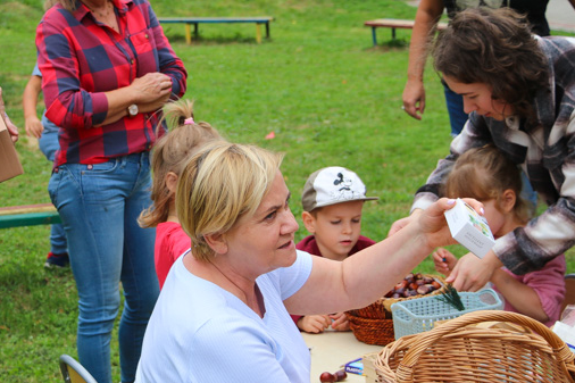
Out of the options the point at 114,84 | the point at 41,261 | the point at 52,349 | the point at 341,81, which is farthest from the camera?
the point at 341,81

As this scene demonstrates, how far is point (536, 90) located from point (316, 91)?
8.16m

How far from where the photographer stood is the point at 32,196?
292 inches

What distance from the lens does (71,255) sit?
11.6ft

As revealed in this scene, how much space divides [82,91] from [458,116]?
2182 mm

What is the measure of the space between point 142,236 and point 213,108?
645 cm

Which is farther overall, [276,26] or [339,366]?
[276,26]

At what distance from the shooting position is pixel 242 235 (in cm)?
206

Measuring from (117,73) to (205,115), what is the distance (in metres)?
6.27

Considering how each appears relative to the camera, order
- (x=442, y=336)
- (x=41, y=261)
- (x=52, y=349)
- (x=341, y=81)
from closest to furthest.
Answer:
(x=442, y=336) → (x=52, y=349) → (x=41, y=261) → (x=341, y=81)

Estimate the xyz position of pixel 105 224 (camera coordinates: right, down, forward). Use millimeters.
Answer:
(-737, 133, 3455)

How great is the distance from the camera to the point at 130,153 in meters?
3.55

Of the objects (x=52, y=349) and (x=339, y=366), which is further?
(x=52, y=349)

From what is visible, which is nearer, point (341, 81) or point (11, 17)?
point (341, 81)

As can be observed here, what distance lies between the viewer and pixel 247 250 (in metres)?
2.07

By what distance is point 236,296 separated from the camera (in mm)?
2113

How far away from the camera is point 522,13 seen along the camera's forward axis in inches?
167

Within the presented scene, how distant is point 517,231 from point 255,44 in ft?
39.3

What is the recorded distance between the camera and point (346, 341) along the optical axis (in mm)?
3166

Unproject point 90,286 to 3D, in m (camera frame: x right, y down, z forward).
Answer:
(-0.80, 0.39, 3.49)

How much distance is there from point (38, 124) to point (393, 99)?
6.22 meters

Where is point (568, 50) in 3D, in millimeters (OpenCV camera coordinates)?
(956, -480, 3006)

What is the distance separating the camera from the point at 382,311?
3.03 meters
